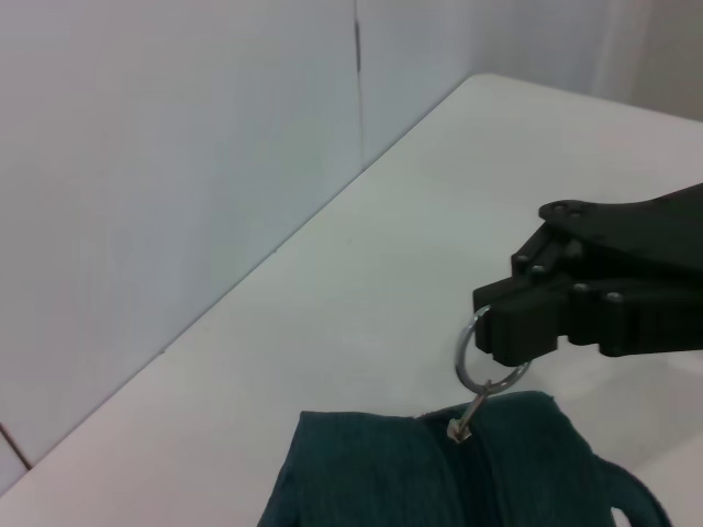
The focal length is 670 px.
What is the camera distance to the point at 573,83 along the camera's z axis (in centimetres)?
105.9

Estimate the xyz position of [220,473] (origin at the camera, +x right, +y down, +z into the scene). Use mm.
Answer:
(-75, 126, 409)

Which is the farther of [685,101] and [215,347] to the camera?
[685,101]

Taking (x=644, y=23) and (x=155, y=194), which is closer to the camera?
(x=155, y=194)

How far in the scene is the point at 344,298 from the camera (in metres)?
0.513

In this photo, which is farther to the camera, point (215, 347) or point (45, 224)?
point (215, 347)

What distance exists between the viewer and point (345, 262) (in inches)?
21.36

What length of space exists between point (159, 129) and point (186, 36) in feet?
0.184

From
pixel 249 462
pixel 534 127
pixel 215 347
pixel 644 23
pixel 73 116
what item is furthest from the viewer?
pixel 644 23

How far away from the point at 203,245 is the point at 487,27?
0.431 meters

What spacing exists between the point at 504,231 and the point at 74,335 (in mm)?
341

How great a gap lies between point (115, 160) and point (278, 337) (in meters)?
0.172

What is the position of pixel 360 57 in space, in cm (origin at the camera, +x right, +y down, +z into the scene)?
(1.3, -17.2, 55.3)

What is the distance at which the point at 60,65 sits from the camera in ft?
1.105

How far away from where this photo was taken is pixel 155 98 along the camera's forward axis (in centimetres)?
39.4

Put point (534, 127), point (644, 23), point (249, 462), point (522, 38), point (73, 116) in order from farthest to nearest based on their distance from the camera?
point (644, 23) > point (522, 38) > point (534, 127) > point (249, 462) > point (73, 116)

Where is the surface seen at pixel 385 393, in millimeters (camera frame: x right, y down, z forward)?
(27, 85, 445)

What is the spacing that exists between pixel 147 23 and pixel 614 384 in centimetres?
35.9

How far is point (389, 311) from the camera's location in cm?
50.1

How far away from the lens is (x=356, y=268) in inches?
21.16

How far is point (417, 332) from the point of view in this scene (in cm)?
48.3

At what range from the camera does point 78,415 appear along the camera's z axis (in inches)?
17.46

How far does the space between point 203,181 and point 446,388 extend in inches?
8.48
